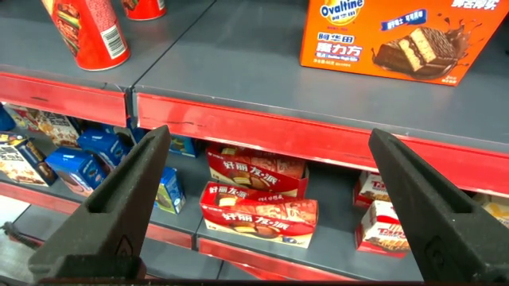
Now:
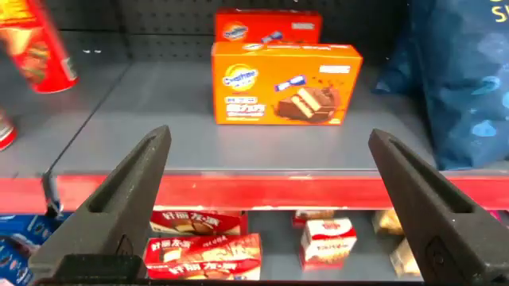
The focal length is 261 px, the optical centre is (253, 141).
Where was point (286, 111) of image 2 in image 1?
[388, 59]
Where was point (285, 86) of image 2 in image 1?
[396, 25]
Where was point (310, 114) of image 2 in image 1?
[418, 67]
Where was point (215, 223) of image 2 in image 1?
[273, 182]
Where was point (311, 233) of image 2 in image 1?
[376, 214]
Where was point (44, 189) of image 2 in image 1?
[125, 103]
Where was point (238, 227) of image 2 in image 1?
[295, 190]
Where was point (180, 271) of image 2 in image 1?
[232, 218]
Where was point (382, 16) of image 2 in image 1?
out of view
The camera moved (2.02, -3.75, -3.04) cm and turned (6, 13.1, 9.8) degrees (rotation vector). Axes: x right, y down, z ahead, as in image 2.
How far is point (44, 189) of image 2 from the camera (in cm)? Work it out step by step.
Match in image 1: (125, 103)
Lens distortion: small
Without the rotation = (125, 103) rotated by (-6, -13.1, -9.8) degrees = (38, 158)
Shift in y = 158 - 189 = -31 px
Pixels from centre = 158 - 141 = 17 px
Depth = (focal length · move down - pixels from centre · move ahead) / shift = (261 · (-3.75) - 17 · (-3.04)) / (-31) = (-978.75 - (-51.68)) / (-31) = -927.07 / (-31) = 29.9 cm
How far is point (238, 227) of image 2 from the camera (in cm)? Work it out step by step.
Match in image 1: (295, 190)
Lens distortion: small
Without the rotation = (295, 190) rotated by (-6, -13.1, -9.8) degrees = (246, 215)
Shift in y = 215 - 227 = -12 px
Pixels from centre = 215 - 141 = 74 px
Depth = (focal length · move down - pixels from centre · move ahead) / shift = (261 · (-3.75) - 74 · (-3.04)) / (-12) = (-978.75 - (-224.96)) / (-12) = -753.79 / (-12) = 62.8 cm
